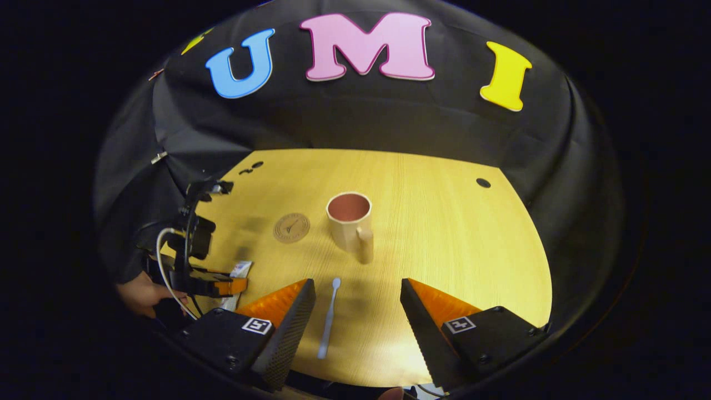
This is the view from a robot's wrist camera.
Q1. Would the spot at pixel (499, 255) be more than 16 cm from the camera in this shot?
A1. yes

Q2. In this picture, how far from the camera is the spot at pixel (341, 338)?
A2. about 20.6 cm

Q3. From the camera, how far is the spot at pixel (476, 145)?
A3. about 49.4 cm

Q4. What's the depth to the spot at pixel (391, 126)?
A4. about 51.8 cm

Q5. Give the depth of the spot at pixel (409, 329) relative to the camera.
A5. about 21.0 cm

